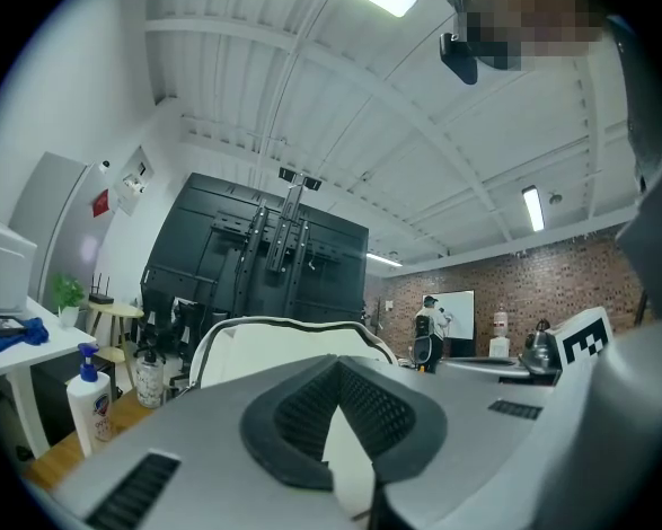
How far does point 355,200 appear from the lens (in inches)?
106.18

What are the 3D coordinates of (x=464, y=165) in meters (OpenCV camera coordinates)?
(1.576, -1.209, 1.558)

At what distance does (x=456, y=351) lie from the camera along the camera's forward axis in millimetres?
2631

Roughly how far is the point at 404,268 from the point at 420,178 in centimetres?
328.5

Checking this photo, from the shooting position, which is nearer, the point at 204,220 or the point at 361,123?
the point at 204,220

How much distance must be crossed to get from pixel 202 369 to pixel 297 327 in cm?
17.9

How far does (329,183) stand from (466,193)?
2.094 m

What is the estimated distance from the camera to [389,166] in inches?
78.71

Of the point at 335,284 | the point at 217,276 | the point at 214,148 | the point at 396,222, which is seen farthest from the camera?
the point at 396,222

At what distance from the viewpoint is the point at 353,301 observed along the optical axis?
0.997 m

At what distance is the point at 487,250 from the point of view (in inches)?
114.75

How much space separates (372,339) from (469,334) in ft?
10.759

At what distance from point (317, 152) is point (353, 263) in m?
1.741

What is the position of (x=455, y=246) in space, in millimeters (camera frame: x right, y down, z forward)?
(3059, -478, 3648)

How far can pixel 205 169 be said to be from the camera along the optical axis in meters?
2.325

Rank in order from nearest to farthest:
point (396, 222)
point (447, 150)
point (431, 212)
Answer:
point (447, 150)
point (431, 212)
point (396, 222)

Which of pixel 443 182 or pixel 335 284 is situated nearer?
pixel 335 284

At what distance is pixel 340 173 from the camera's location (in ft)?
7.469

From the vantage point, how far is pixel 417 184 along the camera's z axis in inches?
85.53

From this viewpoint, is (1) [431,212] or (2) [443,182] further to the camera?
(1) [431,212]

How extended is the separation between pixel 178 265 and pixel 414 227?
144.19 inches

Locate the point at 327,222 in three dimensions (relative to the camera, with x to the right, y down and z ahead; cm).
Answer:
(-2.2, -26.6, 105.6)

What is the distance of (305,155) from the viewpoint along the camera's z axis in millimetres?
2036
